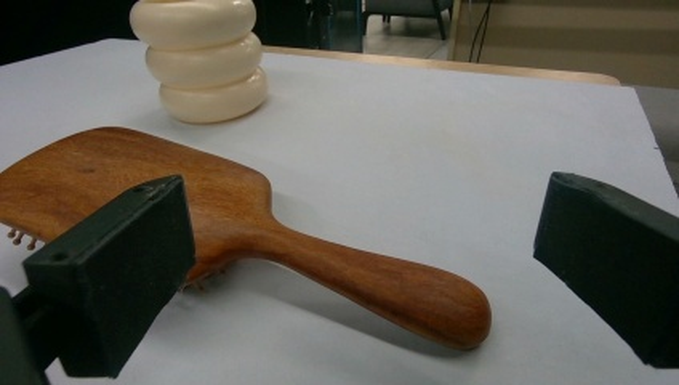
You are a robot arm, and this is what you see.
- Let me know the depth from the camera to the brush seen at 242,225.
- 15.4 centimeters
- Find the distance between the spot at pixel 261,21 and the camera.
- 149.6 centimeters
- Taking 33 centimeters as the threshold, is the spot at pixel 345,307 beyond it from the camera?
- no
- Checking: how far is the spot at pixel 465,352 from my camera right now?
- 13.5 centimeters
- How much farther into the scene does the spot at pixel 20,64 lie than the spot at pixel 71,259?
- 47.7 centimeters
